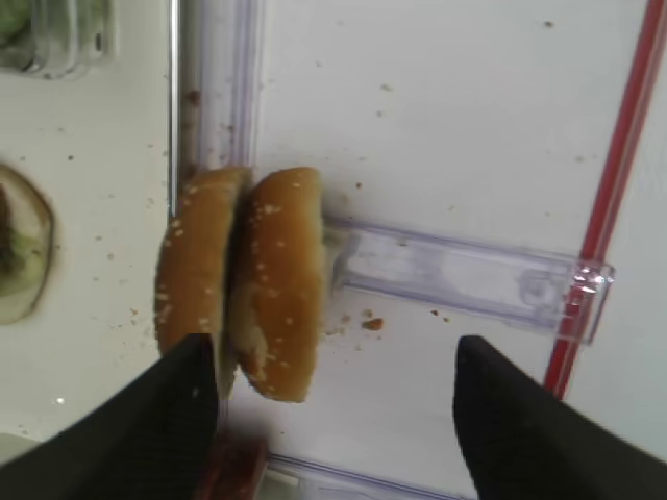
**Question:** How far apart are the jaw tips and the torn bun at column 276, row 301?
**Answer:** 5 cm

**Question:** What is the full left/right, up/down, forward/back move of the jaws toward the red strip at column 640, row 83?
**Answer:** Right: 12 cm; up: 5 cm; forward: 11 cm

